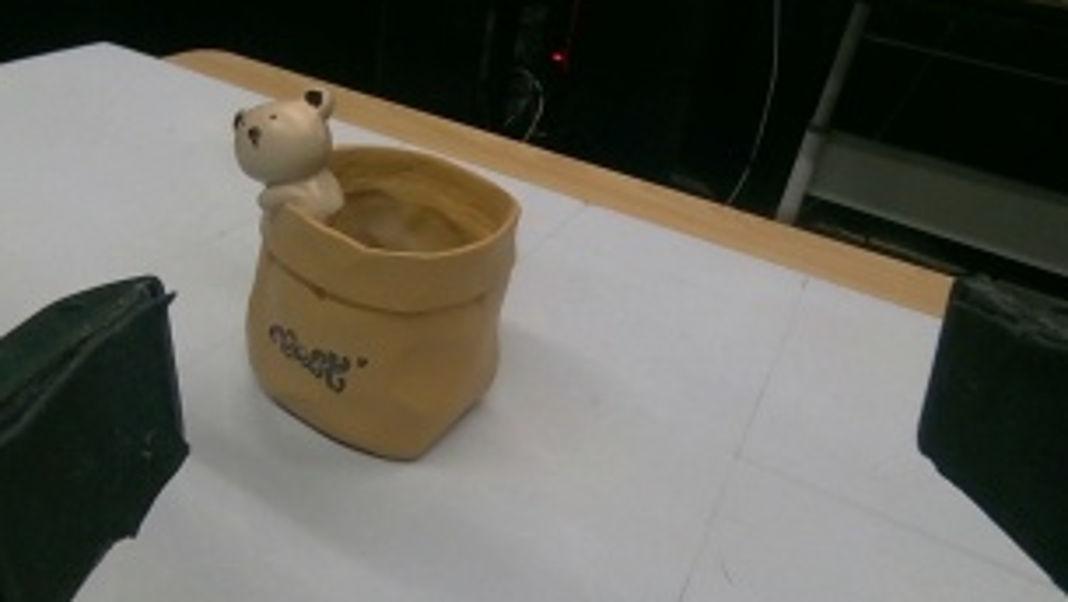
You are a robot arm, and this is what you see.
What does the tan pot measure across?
7.6 centimetres

